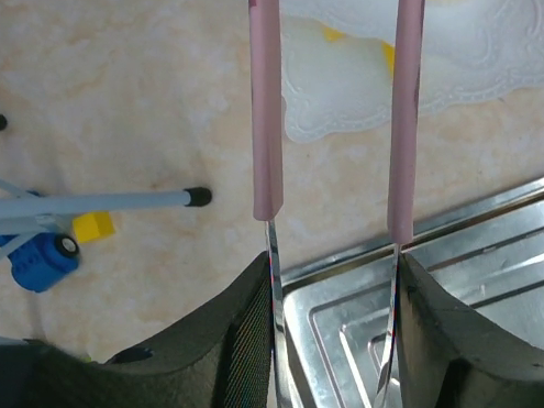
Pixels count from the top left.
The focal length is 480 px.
Q: Does the point at <180, 31> lie beyond 300 mm of the camera? Yes or no?
A: Yes.
Q: Does the point at <483, 167> lie beyond 170 mm of the camera? Yes or no?
A: Yes.
Q: Does the point at <224, 190> lie beyond 1100 mm of the camera? Yes or no?
A: No.
Q: Does the point at <259, 48> lie beyond 200 mm of the camera? Yes or no?
A: No.
Q: Does the point at <70, 85> lie beyond 300 mm of the camera? Yes or no?
A: Yes.
Q: Does the point at <308, 340> lie beyond 200 mm of the camera? Yes or no?
A: Yes.
Q: Is the point at <182, 67> in excess of 250 mm from the lens? Yes or no?
A: Yes.
Q: Say how far the point at <308, 340> is from the point at <259, 48>.
A: 374 mm.
